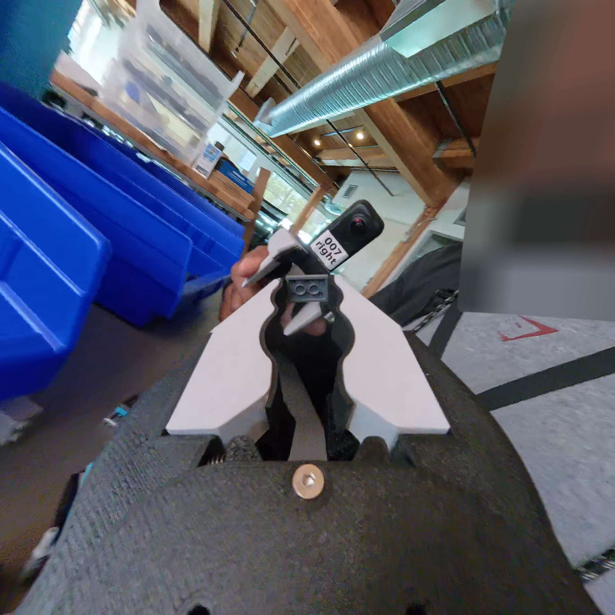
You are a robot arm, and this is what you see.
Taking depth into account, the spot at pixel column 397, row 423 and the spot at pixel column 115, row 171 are 49.6 cm apart.
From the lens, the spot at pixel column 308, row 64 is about 387.8 cm away.
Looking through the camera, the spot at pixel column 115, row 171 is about 38.1 cm away.
